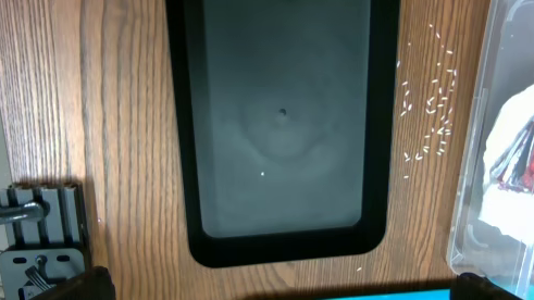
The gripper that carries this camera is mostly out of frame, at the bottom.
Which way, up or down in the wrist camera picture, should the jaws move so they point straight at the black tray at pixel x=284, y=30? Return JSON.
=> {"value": "up"}
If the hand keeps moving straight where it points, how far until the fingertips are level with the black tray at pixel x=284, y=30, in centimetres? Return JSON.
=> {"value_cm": 26.4}
